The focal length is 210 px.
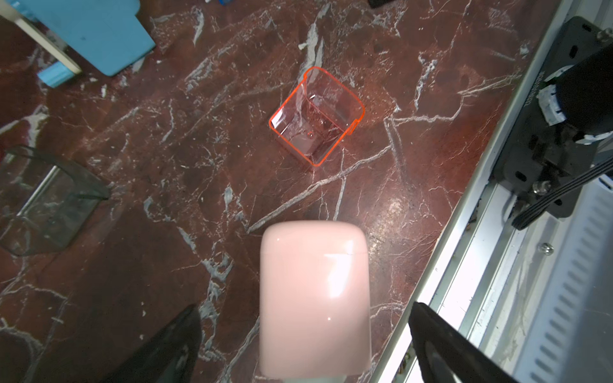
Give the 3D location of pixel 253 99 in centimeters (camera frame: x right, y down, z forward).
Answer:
(-4.8, -7.7, 19.6)

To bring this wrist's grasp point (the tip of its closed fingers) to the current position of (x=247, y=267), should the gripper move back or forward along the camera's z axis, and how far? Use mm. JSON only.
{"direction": "forward", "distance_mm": 78}

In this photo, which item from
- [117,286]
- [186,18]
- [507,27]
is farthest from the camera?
[507,27]

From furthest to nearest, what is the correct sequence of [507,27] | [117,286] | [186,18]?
[507,27], [186,18], [117,286]

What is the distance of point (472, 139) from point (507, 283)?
12.3 centimetres

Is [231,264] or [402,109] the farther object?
[402,109]

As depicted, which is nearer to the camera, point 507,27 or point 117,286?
point 117,286

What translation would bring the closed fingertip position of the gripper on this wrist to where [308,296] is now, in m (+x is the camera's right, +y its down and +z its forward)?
(0.001, -0.005, 0.003)

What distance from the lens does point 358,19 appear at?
21.8cm

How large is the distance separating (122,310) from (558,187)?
364 millimetres

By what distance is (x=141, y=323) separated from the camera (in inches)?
6.33

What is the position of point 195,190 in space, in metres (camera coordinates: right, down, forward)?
(-0.093, 0.000, 0.179)

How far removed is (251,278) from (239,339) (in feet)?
0.138

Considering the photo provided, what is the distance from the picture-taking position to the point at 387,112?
0.204 metres

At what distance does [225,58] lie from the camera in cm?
20.0

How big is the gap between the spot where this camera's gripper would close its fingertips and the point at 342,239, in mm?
34

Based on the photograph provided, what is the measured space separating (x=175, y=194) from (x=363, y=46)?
217mm

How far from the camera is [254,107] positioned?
195mm

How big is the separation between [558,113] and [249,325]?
316 mm

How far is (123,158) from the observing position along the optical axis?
0.586 feet

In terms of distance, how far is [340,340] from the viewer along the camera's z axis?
9.7 centimetres

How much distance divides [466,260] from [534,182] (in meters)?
0.091

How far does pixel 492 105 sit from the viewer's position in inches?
8.43

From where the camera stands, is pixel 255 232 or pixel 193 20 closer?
pixel 255 232

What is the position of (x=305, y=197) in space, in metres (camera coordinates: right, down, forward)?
(0.000, 0.006, 0.186)

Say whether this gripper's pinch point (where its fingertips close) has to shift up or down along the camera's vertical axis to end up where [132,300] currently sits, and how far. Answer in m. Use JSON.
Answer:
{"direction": "down", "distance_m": 0.028}

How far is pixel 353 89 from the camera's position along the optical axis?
8.08 inches
